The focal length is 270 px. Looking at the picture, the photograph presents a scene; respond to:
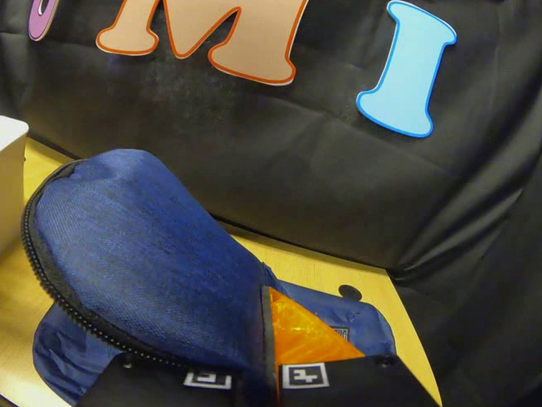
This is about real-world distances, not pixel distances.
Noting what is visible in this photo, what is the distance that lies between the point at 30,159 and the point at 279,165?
622mm

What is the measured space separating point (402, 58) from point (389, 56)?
26 millimetres

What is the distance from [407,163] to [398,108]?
0.393 feet

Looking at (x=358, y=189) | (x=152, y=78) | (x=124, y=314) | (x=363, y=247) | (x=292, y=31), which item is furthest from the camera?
(x=363, y=247)

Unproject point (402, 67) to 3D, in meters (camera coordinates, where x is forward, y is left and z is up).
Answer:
(0.379, -0.240, 0.267)

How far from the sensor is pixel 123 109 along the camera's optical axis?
425mm

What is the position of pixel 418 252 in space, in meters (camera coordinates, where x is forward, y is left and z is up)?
(0.560, -0.351, -0.141)

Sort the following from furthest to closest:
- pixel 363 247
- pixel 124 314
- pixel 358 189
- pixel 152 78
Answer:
pixel 363 247 > pixel 358 189 > pixel 152 78 > pixel 124 314

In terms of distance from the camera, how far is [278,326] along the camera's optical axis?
109 millimetres

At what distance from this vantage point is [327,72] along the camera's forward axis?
392mm

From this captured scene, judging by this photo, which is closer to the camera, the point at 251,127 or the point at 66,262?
the point at 66,262

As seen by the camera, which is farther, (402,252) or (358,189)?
(402,252)

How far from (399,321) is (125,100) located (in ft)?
2.300

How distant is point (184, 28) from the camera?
0.333 meters

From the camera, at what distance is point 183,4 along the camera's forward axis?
0.301m

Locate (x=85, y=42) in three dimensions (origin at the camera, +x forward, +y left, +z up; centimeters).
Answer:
(33.4, 36.5, 34.6)

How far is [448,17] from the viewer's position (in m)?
0.319

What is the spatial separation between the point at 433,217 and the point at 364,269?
0.682 feet

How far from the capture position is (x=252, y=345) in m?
0.097

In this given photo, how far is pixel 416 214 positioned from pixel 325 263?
22.8 centimetres

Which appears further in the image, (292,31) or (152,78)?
(152,78)

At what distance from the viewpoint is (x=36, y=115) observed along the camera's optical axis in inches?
17.42

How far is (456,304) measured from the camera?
615mm
